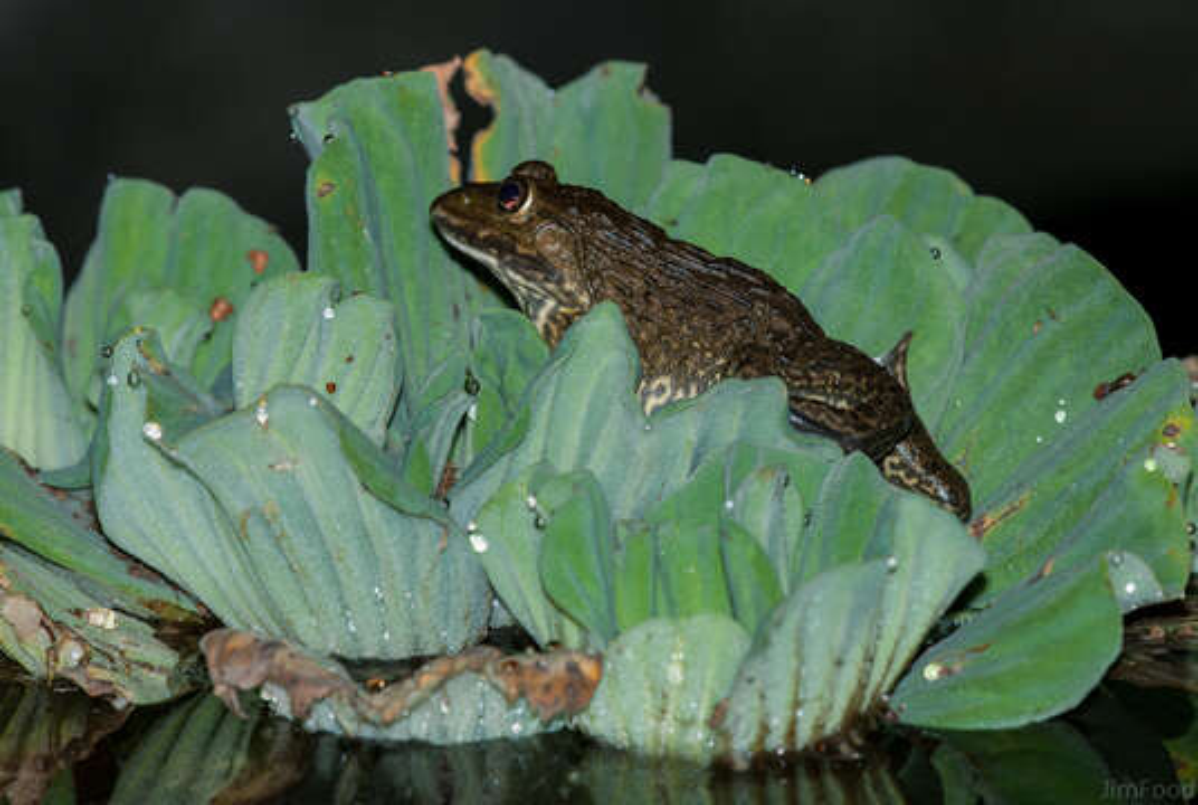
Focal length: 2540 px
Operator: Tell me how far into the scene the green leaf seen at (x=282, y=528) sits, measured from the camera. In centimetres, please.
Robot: Around 38 cm.
